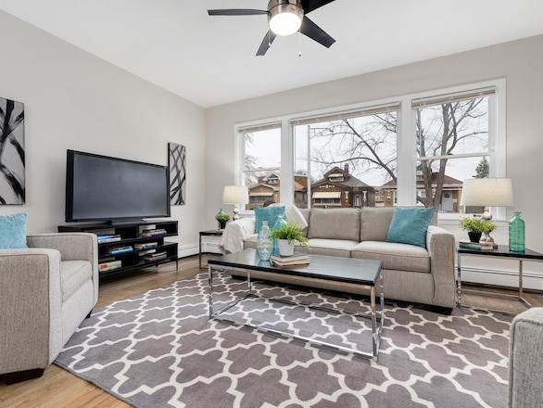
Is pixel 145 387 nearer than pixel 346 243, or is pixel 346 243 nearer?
pixel 145 387

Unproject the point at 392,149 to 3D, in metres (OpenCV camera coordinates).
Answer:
(1.57, -0.70, 3.62)

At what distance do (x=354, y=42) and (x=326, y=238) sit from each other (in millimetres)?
2185

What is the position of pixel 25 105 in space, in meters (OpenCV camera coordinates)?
(-2.35, -0.94, 2.59)

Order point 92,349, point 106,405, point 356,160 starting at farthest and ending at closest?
point 356,160 → point 92,349 → point 106,405

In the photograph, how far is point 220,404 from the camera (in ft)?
4.01

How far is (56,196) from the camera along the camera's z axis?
2.83 m

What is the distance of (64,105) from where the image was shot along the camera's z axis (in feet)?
9.55

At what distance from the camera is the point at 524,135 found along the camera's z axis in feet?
9.53

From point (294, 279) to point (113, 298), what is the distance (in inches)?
69.2

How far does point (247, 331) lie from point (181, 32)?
9.36 ft

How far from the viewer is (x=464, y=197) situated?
266 centimetres

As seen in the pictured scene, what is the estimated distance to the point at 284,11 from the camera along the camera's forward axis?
193 centimetres

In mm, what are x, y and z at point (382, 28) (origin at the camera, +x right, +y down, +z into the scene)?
(1076, -1712, 2737)

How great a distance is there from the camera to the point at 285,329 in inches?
77.0

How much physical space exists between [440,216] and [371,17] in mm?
2279

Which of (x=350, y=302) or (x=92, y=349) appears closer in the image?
(x=92, y=349)

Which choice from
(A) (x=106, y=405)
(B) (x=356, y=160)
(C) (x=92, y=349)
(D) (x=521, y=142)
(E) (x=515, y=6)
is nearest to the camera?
(A) (x=106, y=405)

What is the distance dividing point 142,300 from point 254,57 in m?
2.90

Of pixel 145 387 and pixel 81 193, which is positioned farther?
pixel 81 193

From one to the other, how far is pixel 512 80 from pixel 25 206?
5062mm

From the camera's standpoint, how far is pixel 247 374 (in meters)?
1.44

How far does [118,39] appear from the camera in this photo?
9.44 ft
